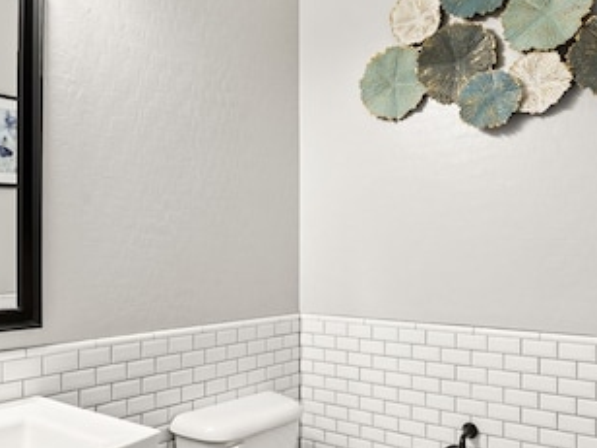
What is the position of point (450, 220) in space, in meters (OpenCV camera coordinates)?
(0.52, -0.01, 2.20)

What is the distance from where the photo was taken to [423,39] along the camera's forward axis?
2.24 metres

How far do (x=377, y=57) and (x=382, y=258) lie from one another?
74cm

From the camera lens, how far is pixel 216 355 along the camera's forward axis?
216 centimetres

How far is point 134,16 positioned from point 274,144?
0.75 m

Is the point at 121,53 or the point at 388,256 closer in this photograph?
the point at 121,53

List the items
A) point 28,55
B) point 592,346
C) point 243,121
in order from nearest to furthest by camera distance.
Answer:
point 28,55 < point 592,346 < point 243,121

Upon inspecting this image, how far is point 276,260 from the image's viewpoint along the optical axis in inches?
96.3

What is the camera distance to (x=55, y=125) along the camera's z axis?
1.67 meters

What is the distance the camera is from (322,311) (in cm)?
252

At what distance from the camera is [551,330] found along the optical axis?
203 centimetres

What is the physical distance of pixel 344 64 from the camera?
247 cm

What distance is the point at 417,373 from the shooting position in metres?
2.26

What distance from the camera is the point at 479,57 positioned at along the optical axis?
2122mm

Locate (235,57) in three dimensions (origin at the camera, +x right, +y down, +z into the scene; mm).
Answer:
(-229, -599, 2276)

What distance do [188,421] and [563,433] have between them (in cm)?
115

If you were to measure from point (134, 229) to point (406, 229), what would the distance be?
0.97 meters

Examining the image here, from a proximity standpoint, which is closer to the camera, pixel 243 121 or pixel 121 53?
pixel 121 53

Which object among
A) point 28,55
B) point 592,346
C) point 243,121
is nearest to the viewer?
point 28,55

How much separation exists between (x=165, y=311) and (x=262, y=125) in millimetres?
806

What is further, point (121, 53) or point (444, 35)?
point (444, 35)

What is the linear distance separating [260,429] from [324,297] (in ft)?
2.15

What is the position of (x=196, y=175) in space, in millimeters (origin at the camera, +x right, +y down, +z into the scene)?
(-341, -161, 2104)
